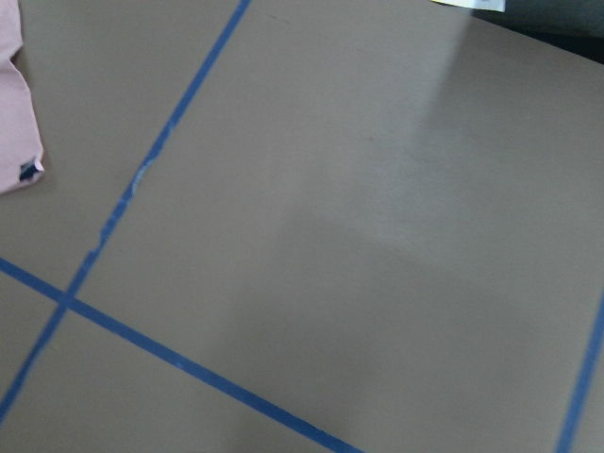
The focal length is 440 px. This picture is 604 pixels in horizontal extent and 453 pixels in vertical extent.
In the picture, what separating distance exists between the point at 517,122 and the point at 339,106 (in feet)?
0.530

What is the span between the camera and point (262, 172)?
1.290ft

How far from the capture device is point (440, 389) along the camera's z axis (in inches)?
13.47

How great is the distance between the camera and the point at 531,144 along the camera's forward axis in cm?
38.8

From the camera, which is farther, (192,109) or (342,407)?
(192,109)

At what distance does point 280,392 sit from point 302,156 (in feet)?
0.662

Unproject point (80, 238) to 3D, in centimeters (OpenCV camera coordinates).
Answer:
(-19.6, 1.2, 38.5)

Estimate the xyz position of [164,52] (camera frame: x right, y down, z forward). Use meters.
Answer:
(-0.136, -0.169, 0.428)

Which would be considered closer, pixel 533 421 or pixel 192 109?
pixel 533 421

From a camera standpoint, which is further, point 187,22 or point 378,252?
point 187,22

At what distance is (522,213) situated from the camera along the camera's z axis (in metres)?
0.373

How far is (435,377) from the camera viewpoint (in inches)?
13.56

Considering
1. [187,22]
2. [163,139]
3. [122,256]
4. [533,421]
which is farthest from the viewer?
[187,22]

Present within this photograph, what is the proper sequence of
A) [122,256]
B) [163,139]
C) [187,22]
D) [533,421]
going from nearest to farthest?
[533,421] → [122,256] → [163,139] → [187,22]

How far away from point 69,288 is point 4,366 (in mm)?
80

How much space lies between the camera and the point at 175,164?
15.68 inches

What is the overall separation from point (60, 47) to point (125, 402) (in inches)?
13.60

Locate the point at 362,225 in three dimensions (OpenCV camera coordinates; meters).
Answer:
(0.052, 0.000, 0.377)

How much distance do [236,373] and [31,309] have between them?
185 millimetres

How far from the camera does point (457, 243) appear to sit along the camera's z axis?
1.213 feet

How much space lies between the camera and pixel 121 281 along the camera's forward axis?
0.374 m

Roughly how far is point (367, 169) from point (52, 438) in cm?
34.0

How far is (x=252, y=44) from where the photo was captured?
16.75 inches
